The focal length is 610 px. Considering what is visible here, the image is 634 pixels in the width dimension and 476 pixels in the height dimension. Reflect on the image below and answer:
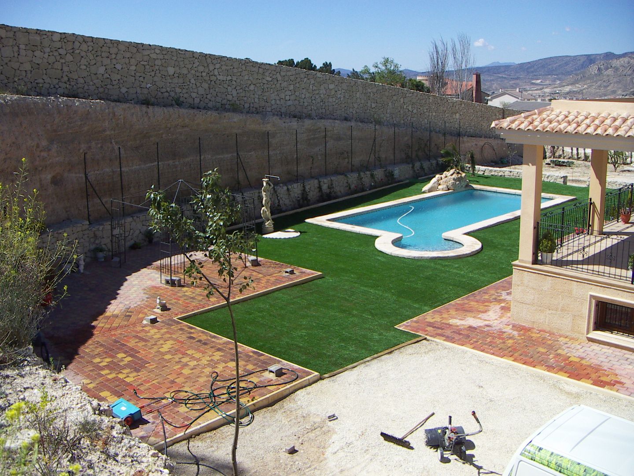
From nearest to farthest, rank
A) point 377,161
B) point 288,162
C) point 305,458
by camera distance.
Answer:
point 305,458 → point 288,162 → point 377,161

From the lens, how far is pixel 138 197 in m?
20.5

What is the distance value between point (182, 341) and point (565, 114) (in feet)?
30.3

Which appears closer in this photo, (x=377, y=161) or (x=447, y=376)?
(x=447, y=376)

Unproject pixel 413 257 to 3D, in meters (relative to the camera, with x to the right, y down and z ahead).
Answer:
(2.88, 0.58, 18.06)

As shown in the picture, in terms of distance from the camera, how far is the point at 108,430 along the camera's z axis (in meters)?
7.11

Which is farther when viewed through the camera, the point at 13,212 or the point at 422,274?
the point at 422,274

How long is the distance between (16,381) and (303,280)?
902 centimetres

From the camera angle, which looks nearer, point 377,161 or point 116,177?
point 116,177

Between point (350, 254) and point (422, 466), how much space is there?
1074 centimetres

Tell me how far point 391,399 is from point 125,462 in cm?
490

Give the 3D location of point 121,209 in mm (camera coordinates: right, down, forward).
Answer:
(-6431, -948, 19891)

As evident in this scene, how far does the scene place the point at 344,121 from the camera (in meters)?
28.8

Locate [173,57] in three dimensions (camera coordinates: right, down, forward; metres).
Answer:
(-5.38, -6.73, 22.64)

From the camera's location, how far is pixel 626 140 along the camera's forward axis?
11.1m

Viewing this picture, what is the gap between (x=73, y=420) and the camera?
703 cm

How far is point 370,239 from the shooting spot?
20375mm

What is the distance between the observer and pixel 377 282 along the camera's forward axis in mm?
16062

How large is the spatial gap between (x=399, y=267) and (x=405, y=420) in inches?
322

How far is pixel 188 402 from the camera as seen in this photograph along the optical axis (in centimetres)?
991

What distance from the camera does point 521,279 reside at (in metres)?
13.0

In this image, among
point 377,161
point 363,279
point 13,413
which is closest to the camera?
point 13,413

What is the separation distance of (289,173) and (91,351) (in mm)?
15319
